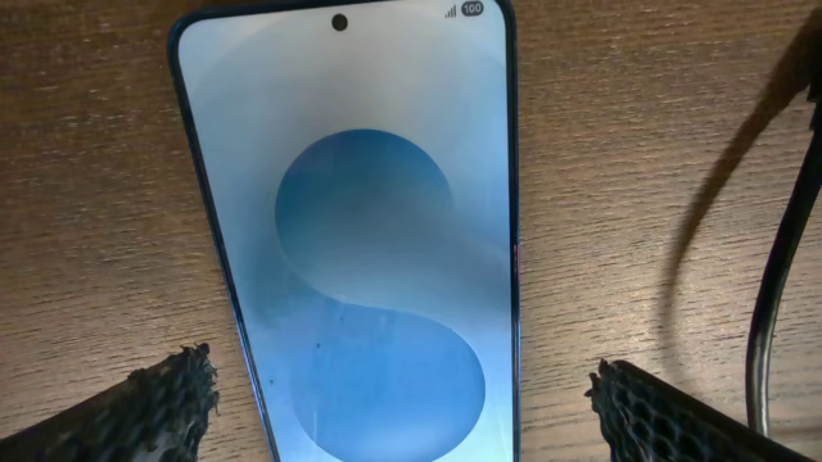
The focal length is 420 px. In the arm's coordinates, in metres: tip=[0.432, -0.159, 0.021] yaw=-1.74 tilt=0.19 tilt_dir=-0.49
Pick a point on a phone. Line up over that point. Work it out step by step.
Phone: at (349, 95)
Going straight down, the gripper lands at: (403, 333)
Offset right in the image ≈ -0.014 m
Offset up in the image ≈ 0.062 m
Image right, in the arm's axes = (cos(yaw), sin(yaw)) = (cos(-1.74), sin(-1.74)) = (-0.168, -0.986)
Image up, in the arm's axes = (-sin(yaw), cos(yaw)) = (0.986, -0.168)
Move = offset right * image right + offset up * image up = -0.014 * (-0.168, -0.986) + 0.062 * (0.986, -0.168) = (0.063, 0.003) m
Target = tip + move = (0.432, -0.159) + (0.063, 0.003) = (0.495, -0.156) m
Length of the move = sqrt(0.063^2 + 0.003^2) = 0.063 m
Lined up already (within 0.02 m)? 0.063 >= 0.02, so no
